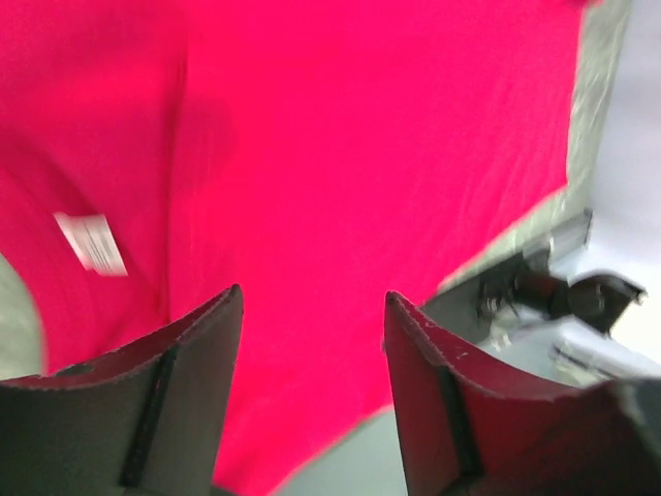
**Question:** How far is the red cloth at pixel (320, 155) from where the picture was taken?
a) 46 centimeters b) 31 centimeters
**Answer:** b

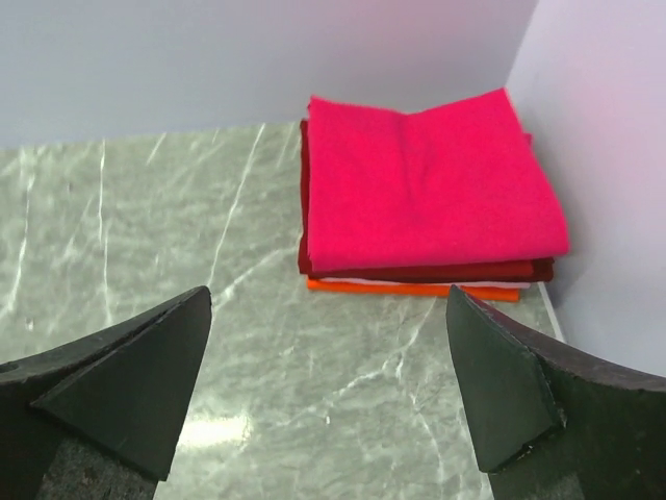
**Question:** How far is the red cloth at pixel (440, 186) from where the picture was taken?
a) 89 centimeters b) 44 centimeters
**Answer:** b

